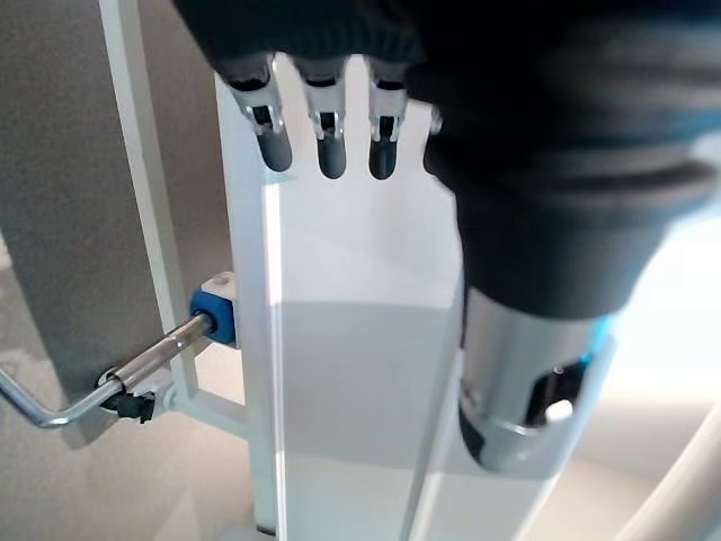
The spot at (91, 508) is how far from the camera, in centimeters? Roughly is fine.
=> About 56 cm from the camera.
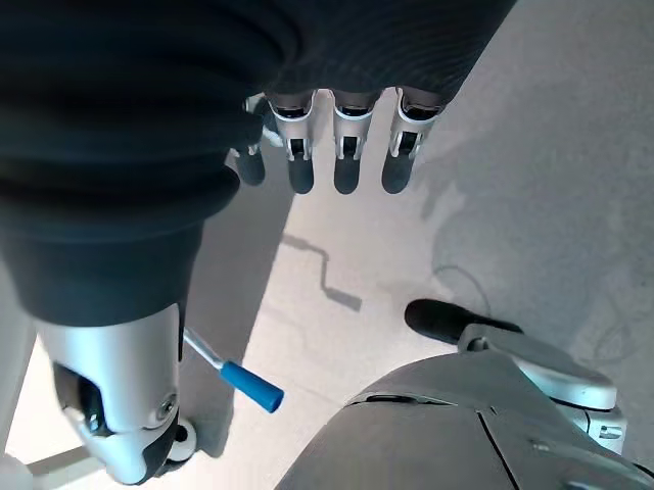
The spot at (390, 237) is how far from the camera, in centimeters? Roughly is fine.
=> About 62 cm from the camera.
